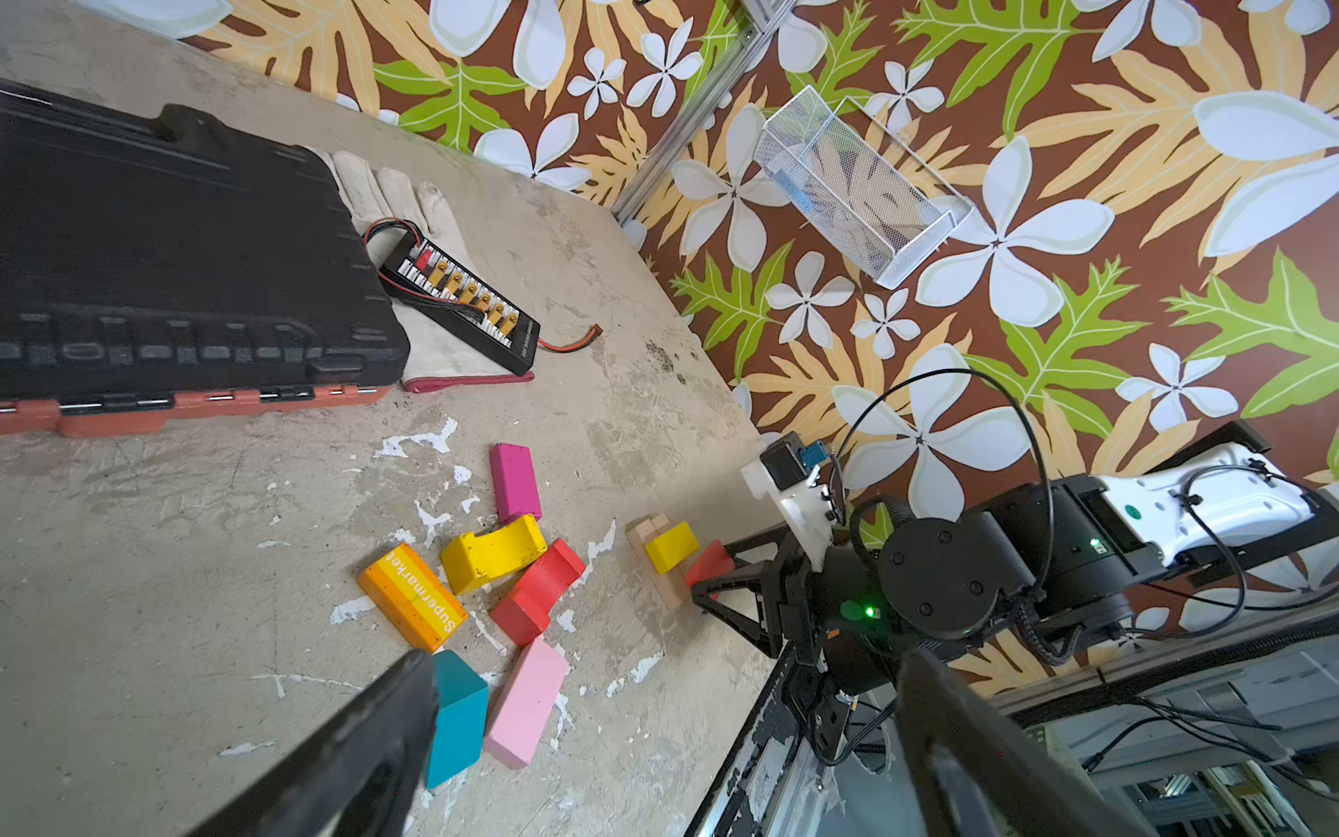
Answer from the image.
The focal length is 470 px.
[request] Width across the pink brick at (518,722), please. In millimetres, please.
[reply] Best guess: 32 millimetres.
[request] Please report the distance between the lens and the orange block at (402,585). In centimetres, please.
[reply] Depth: 26.7 centimetres.
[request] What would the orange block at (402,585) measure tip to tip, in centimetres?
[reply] Roughly 5.8 centimetres.
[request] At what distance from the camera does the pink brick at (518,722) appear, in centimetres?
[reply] About 26.9 centimetres from the camera.
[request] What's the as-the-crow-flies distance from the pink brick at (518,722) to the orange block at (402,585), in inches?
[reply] Somewhere around 3.9 inches.
